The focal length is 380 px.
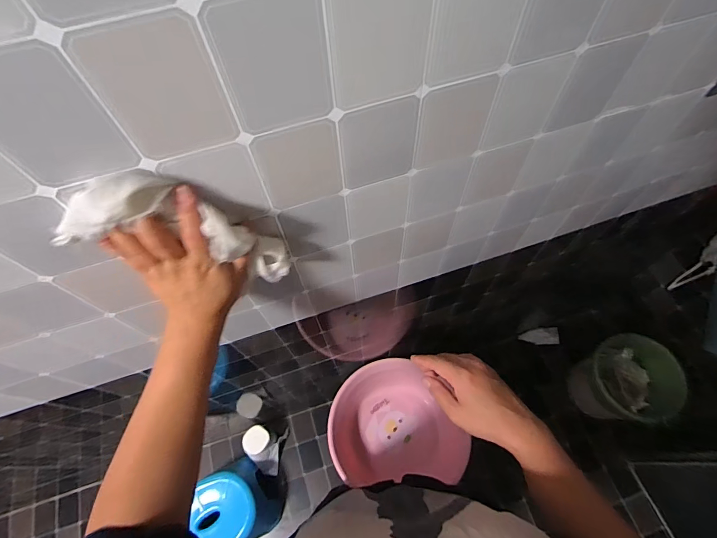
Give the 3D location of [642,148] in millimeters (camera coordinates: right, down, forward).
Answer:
(394, -166, 531)

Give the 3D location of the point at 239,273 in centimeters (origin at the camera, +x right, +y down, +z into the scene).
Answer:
(-12.4, 0.4, 39.8)

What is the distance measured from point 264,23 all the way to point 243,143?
91 mm

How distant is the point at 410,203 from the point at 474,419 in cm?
25.6

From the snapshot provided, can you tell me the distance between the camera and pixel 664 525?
118.4 cm

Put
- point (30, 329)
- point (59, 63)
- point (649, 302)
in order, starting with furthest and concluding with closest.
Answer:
point (649, 302), point (30, 329), point (59, 63)

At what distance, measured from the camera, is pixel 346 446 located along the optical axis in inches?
41.87

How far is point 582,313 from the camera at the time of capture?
1415mm

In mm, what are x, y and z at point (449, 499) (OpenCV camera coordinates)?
(99, 252, 419)

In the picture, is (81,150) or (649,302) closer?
(81,150)

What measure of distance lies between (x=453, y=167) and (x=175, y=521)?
451 millimetres

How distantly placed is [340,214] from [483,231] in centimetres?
26.5

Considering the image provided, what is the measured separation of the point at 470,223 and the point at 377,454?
774 millimetres

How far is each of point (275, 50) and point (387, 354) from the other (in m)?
0.887

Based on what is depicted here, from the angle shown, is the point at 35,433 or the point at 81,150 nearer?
the point at 81,150

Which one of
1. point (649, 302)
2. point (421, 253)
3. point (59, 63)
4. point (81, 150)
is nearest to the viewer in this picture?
point (59, 63)

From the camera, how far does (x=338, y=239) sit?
470 millimetres

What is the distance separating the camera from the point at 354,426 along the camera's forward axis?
3.561ft

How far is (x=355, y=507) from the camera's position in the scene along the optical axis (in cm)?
40.2

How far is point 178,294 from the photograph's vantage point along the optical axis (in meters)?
0.378

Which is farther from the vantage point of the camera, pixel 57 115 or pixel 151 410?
pixel 151 410

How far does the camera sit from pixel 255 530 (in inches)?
43.54

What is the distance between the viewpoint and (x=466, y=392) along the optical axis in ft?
1.400
